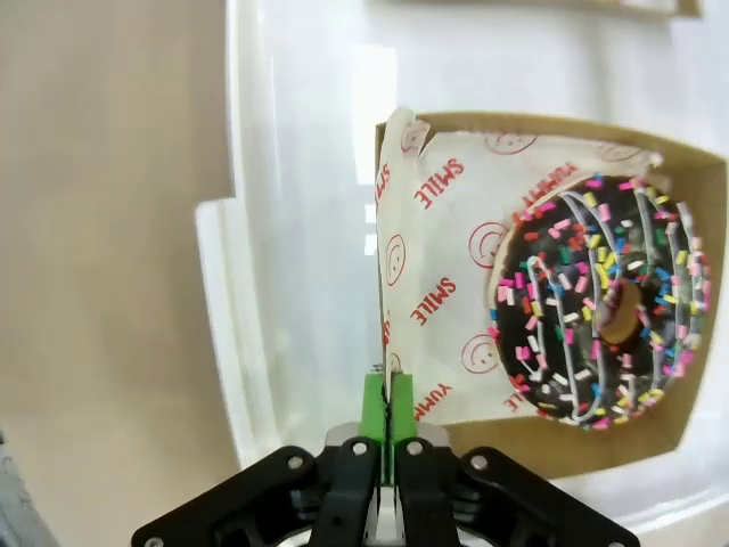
[request] I want to know how far the spot at pixel [589, 324] is from the camera.
1. 31 cm
2. 9 cm
3. 14 cm
4. 21 cm
[reply] 3
[request] Could you estimate how far the cardboard tray at [547, 448] is from the camera?
1. 15 cm
2. 9 cm
[reply] 1
[request] Say the depth of the spot at pixel [224, 237].
1. 9 cm
2. 15 cm
[reply] 2
[request] Compare the depth of the spot at pixel [392, 432] and the spot at pixel [152, 132]. Which is farther?
1. the spot at pixel [152, 132]
2. the spot at pixel [392, 432]
[reply] 1
[request] camera to the spot at pixel [255, 106] distance pls
1. 15 cm
2. 7 cm
3. 32 cm
[reply] 1
[request] What depth does the camera see the spot at pixel [71, 442] at?
1. 22 cm
2. 10 cm
3. 5 cm
4. 47 cm
[reply] 1
[request] I'd like the distance from the camera to the spot at pixel [469, 327].
1. 35 cm
2. 16 cm
3. 76 cm
4. 7 cm
[reply] 2
